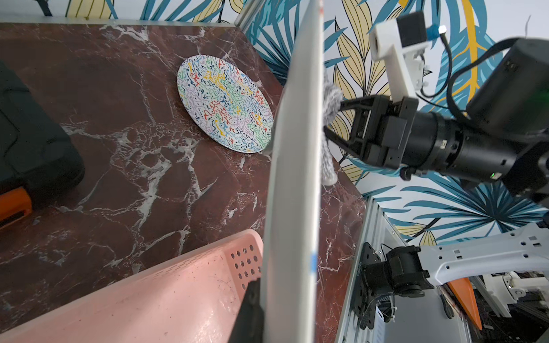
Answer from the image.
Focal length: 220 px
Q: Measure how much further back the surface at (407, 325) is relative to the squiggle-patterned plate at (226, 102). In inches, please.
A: 4.0in
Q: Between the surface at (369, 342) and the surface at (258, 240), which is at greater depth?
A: the surface at (369, 342)
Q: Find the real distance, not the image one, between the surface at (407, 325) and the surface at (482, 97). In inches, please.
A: 24.7in
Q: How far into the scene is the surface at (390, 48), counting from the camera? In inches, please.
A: 9.0in
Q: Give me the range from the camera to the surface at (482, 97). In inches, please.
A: 8.0in
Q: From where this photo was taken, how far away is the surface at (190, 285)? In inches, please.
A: 12.2in
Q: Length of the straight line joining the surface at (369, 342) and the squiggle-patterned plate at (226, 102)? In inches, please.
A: 23.2in
